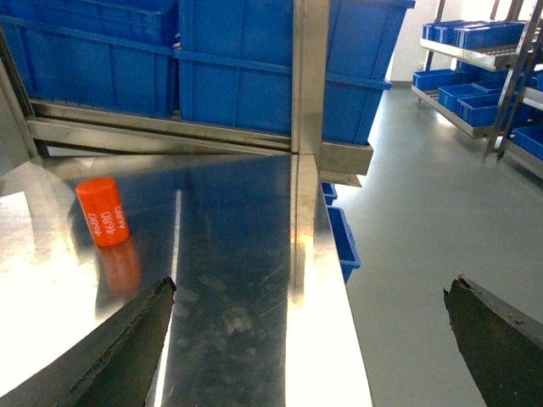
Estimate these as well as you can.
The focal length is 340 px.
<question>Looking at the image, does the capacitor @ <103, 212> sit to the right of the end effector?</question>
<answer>no</answer>
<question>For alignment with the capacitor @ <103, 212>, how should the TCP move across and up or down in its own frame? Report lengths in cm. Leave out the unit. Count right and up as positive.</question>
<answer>[-23.5, -14.9]</answer>
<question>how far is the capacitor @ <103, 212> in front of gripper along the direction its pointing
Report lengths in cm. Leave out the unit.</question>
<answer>29.3</answer>
